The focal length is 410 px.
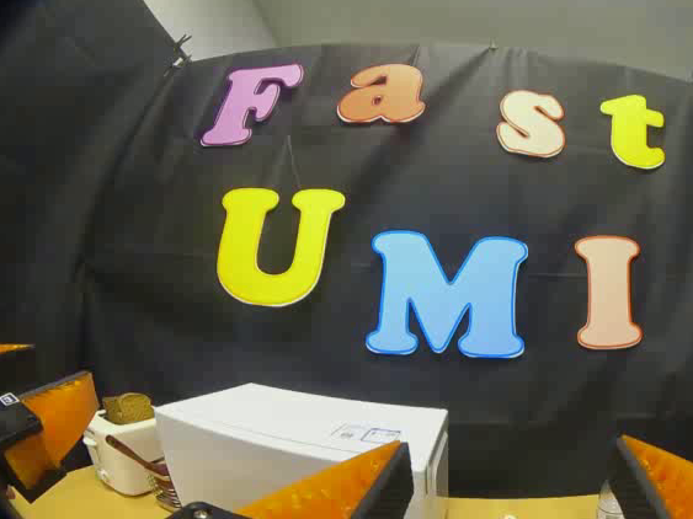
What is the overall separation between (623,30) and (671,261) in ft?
5.738

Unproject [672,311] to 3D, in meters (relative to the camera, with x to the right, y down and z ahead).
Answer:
(0.737, 0.136, 0.663)

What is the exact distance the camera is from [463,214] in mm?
876

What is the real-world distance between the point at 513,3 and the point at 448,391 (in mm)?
2252

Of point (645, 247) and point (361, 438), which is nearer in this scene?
point (361, 438)

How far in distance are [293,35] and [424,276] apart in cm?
230.6

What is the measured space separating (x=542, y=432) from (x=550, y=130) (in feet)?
2.823

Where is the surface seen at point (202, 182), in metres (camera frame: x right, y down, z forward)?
(-0.434, -0.242, 1.072)

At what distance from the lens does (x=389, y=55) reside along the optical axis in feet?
3.496

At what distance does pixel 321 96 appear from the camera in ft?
3.488

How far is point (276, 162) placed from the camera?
103.6 centimetres

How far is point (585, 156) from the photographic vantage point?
32.51 inches

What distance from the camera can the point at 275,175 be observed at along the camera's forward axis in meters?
1.027

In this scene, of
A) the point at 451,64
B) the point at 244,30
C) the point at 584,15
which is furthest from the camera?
the point at 244,30

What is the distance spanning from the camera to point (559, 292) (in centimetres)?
77.6

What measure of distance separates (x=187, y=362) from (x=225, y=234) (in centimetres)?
39.1

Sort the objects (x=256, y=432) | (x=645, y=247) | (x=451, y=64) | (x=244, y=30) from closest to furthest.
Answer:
(x=256, y=432) → (x=645, y=247) → (x=451, y=64) → (x=244, y=30)

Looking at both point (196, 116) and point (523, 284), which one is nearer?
point (523, 284)

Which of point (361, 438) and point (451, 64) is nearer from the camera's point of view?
point (361, 438)

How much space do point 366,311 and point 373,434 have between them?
410mm

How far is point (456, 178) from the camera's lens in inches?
35.59

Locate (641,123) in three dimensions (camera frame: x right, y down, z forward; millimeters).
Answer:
(757, -457, 790)

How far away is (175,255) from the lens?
1.045 m
